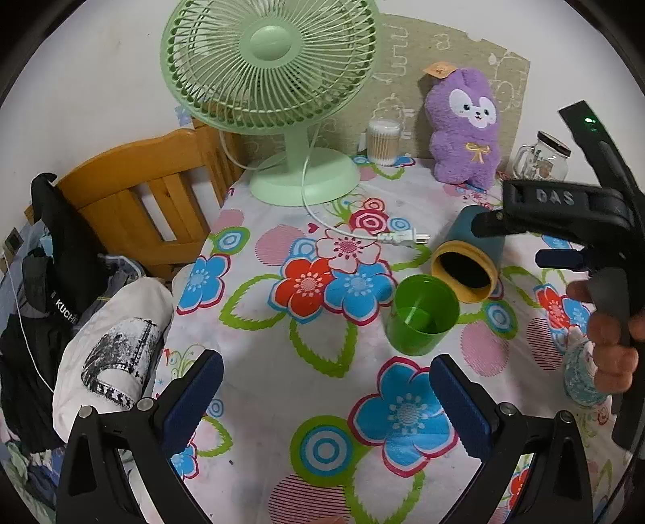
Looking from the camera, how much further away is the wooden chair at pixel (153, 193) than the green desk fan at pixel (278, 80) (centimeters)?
26.6
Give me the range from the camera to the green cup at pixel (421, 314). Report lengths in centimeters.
21.0
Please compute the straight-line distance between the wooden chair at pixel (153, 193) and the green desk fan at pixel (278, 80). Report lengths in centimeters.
43.3
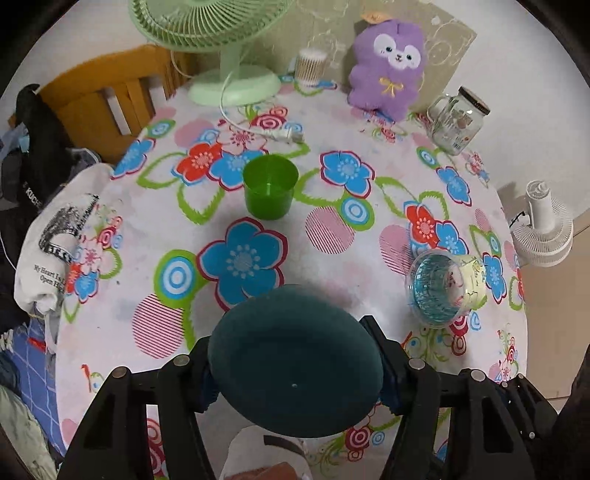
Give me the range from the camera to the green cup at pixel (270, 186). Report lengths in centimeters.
23.3
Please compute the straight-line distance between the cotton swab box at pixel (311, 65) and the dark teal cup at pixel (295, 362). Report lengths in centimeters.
46.4
